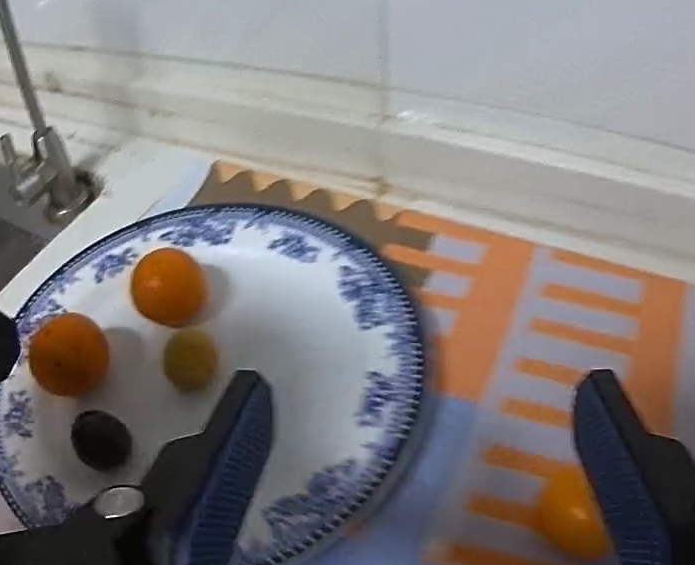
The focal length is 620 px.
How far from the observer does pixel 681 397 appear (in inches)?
9.84

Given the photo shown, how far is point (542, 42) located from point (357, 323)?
0.168 metres

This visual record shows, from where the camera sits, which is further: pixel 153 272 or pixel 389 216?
pixel 389 216

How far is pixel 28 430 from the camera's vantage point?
255 millimetres

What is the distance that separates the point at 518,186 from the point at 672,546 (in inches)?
11.13

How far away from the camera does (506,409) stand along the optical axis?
10.22 inches

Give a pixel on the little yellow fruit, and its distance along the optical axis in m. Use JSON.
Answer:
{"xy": [187, 356], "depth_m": 0.269}

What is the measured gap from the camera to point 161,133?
435 millimetres

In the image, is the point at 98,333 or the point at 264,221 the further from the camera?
the point at 264,221

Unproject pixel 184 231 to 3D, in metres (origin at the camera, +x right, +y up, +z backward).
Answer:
(-0.093, 0.028, -0.344)

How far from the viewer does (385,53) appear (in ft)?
1.082

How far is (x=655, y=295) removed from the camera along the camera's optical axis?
0.290m

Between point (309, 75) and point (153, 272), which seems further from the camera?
point (309, 75)

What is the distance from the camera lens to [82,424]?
0.241 m

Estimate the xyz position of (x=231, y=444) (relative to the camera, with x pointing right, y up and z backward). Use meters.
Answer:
(-0.020, -0.027, -0.101)

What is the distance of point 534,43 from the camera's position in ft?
0.941

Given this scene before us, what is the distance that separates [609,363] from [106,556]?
25.0cm

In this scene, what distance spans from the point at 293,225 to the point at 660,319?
0.659ft
